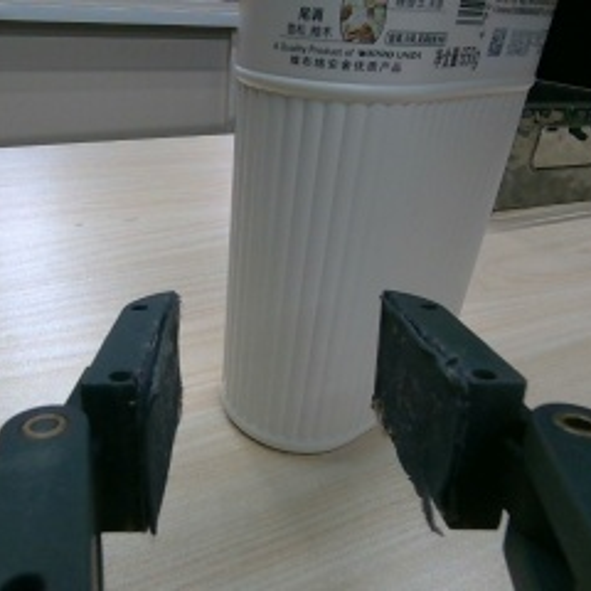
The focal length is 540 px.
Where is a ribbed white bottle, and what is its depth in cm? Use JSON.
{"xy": [370, 235], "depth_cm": 14.1}
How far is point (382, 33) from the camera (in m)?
0.12
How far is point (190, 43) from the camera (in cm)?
157.4
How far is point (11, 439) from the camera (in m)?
0.06
